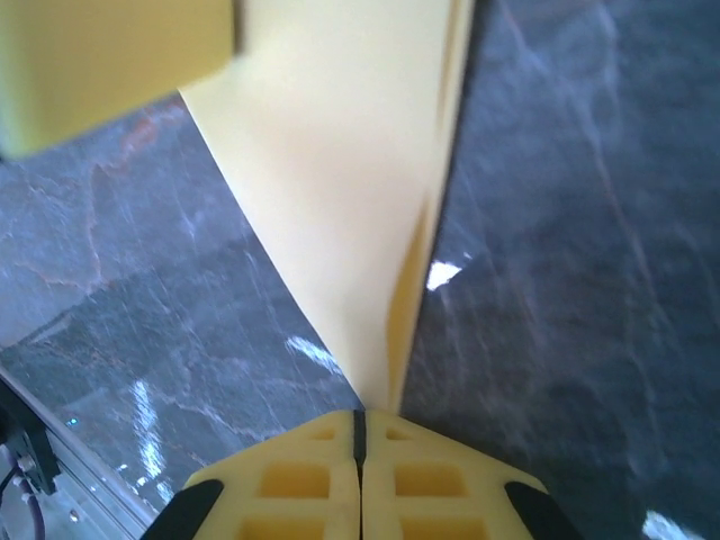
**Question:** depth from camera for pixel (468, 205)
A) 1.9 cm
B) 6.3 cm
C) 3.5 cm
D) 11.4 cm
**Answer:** B)

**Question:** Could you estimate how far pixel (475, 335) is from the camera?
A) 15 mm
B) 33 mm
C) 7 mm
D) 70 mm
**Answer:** D)

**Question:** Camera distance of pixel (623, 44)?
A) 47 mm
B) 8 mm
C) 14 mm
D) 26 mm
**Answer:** A)

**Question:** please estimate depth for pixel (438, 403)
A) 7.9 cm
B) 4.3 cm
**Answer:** A)

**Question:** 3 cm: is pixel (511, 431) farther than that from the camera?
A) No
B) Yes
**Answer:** B)

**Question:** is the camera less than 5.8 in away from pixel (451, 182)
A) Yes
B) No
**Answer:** A)

